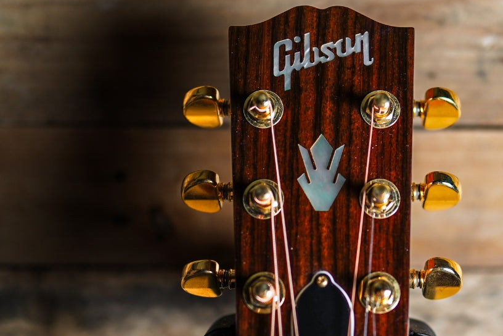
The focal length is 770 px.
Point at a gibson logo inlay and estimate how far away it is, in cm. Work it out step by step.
Pixel: (317, 54)
Edge pixels: (273, 62), (368, 43)
Span in pixels = √((368 − 273)² + (62 − 43)²) = 97 px
Real span ≈ 3.4 cm
Depth = focal length × real span ÷ span in pixels = 770 × 3.4 ÷ 97 = 27.0 cm
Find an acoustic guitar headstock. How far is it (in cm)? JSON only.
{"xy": [322, 207], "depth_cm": 27.0}
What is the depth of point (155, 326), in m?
0.355
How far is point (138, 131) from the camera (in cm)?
34.6
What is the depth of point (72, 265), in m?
0.351
